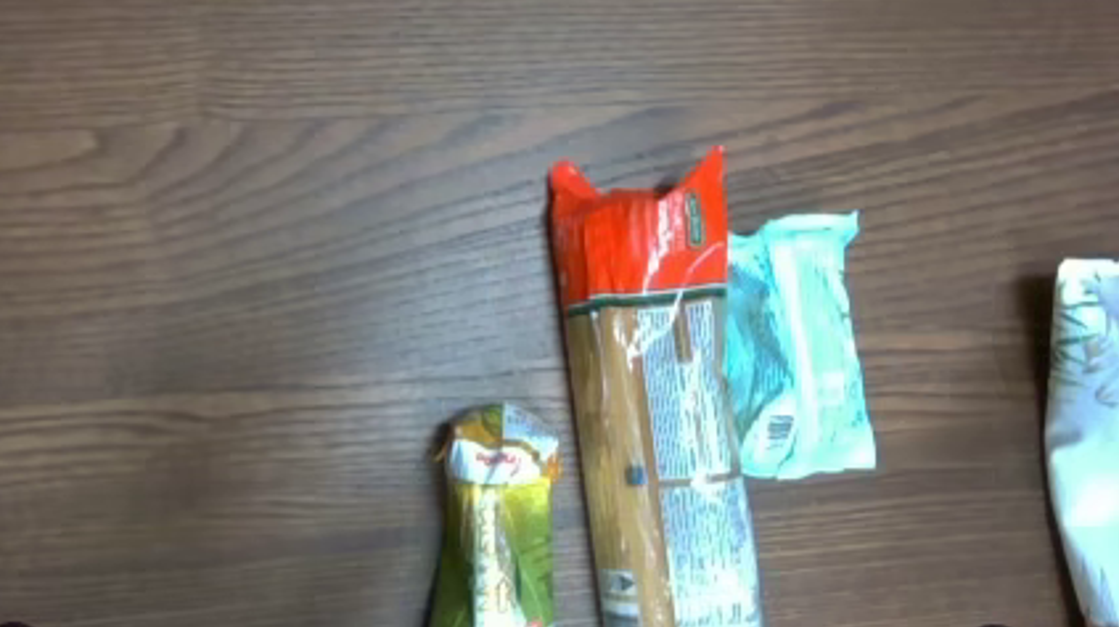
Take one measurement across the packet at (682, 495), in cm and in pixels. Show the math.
Physical size ≈ 6.9 cm
Edge pixels: (589, 506), (744, 488)
Size in pixels = √((744 − 589)² + (506 − 488)²) = 156 px
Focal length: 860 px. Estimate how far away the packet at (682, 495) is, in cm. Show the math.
Distance from the camera = focal length × physical size / size in pixels = 860 × 6.9 / 156 = 38.0 cm
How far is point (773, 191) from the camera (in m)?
0.433
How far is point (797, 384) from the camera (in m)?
0.398
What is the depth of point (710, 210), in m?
0.376
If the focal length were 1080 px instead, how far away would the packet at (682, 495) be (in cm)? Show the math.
Distance from the camera = focal length × physical size / size in pixels = 1080 × 6.9 / 156 = 47.8 cm
